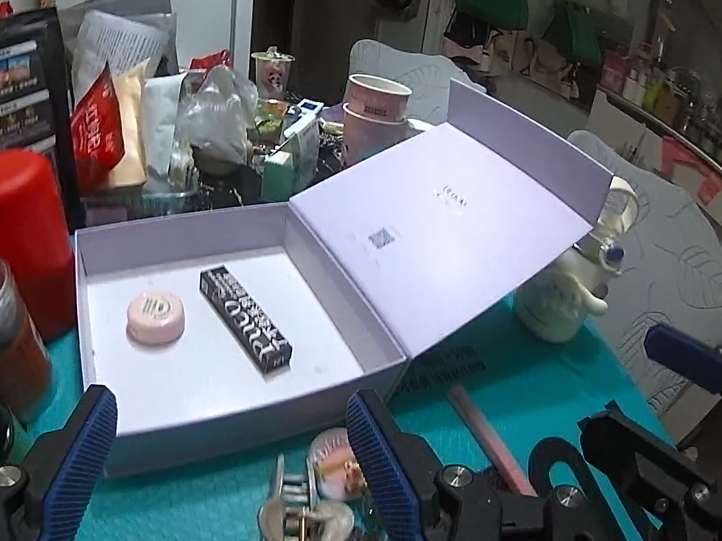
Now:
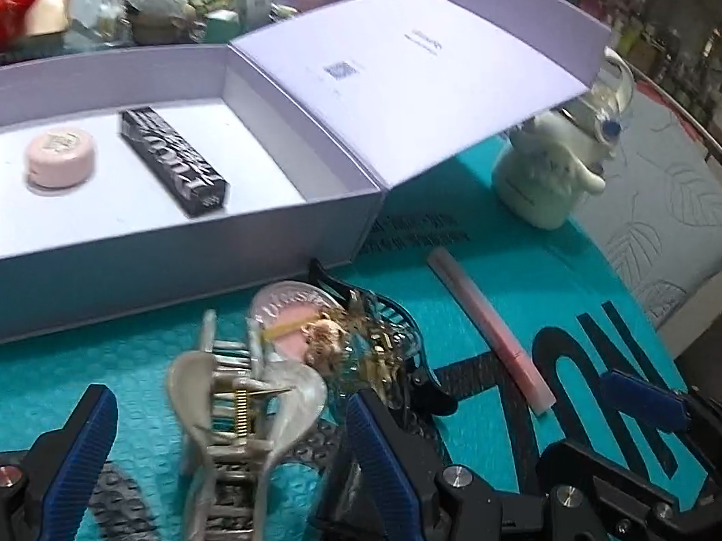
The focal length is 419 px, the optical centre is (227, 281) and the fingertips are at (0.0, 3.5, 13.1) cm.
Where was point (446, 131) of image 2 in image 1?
[463, 297]
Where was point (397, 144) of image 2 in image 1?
[423, 315]
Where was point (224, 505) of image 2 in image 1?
out of view
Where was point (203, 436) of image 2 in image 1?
out of view
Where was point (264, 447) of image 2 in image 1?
out of view
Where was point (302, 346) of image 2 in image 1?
[343, 478]
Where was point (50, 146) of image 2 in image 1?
[148, 311]
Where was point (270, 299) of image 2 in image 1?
[323, 443]
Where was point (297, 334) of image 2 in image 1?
[341, 468]
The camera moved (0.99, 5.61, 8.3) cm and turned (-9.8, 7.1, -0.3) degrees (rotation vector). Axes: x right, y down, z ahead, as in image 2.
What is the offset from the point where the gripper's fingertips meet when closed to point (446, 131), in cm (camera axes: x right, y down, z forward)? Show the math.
In image 1: (463, 297)
Lens distortion: too large to triangulate
Depth by eye ~ 21.7 cm
Right of the camera ~ 13.3 cm
Down from the camera ~ -9.1 cm
From the fingertips = (right, down, depth) - fingertips = (13.3, -9.1, 21.7) - (0.0, 3.5, 13.1) = (13.3, -12.6, 8.6) cm
Is that point where the fingertips would close? no
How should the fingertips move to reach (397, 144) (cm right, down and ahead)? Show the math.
In image 1: (423, 315)
Lens distortion: too large to triangulate
Depth by eye ~ 22.2 cm
Right of the camera ~ 10.0 cm
Down from the camera ~ -8.1 cm
From the fingertips = (right, down, depth) - fingertips = (10.0, -8.1, 22.2) - (0.0, 3.5, 13.1) = (10.0, -11.6, 9.1) cm
Is that point where the fingertips would close? no
